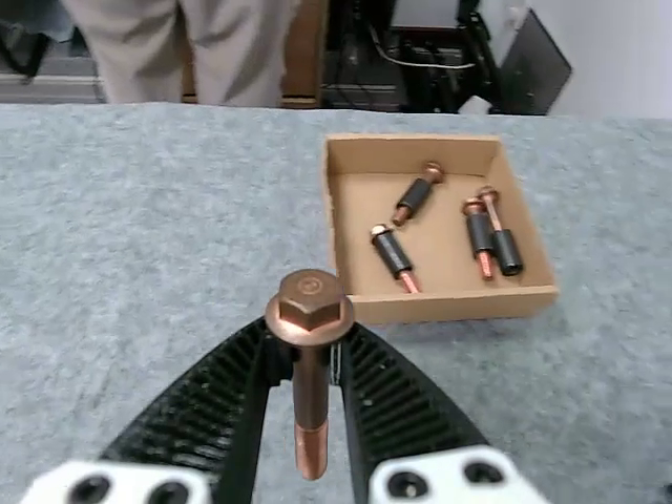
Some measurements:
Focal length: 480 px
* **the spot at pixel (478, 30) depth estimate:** 1395 mm
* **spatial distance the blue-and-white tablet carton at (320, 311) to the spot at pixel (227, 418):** not in this picture
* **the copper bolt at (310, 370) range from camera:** 122 mm
